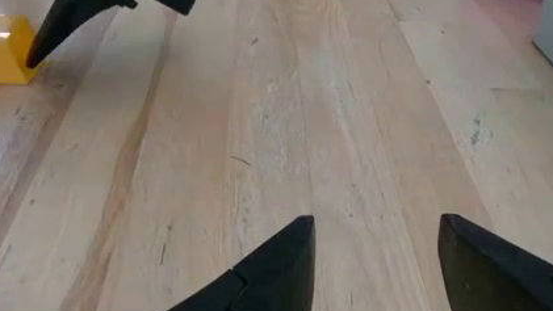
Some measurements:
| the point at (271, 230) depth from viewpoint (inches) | 8 |
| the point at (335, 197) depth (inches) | 9 |
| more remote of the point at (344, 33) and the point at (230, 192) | point at (344, 33) |
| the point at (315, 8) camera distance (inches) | 15 |
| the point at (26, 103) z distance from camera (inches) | 11 |
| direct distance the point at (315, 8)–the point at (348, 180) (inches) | 8 |
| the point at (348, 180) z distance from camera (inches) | 9 |
